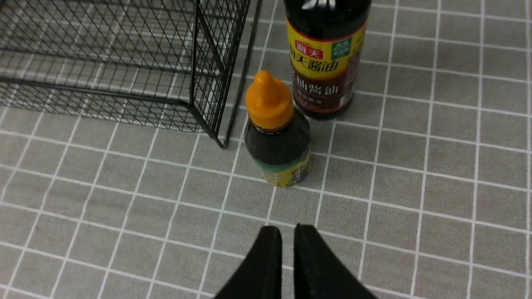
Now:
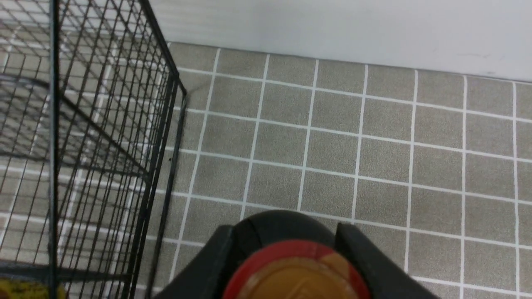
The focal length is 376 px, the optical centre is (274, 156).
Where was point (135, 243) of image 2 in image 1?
[229, 58]
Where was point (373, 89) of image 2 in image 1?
out of view
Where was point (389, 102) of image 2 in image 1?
out of view
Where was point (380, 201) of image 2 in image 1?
[413, 51]
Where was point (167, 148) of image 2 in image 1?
[249, 17]
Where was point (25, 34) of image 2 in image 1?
out of view
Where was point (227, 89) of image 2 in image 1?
out of view
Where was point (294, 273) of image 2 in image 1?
out of view
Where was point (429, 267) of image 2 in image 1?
[452, 97]
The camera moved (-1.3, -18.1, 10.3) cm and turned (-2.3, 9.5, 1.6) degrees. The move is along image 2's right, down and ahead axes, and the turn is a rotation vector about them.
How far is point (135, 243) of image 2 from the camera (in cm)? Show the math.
Same point in image 1: (229, 58)
Lens distortion: small
Corrected for the turn = (229, 58) rotated by (2.3, -9.5, -1.6) degrees = (160, 40)
Disparity in y = 40 - 243 = -203 px
Pixels from centre = 40 - 156 = -116 px
Depth = (focal length * move down - pixels from centre * move ahead) / disparity = (376 * (-18.1) - (-116) * 10.3) / (-203) = (-6805.6 - (-1194.8)) / (-203) = -5610.8 / (-203) = 27.6 cm
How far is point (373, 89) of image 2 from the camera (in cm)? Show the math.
Same point in image 1: out of view, so can't triangulate
Depth by eye: about 36.9 cm
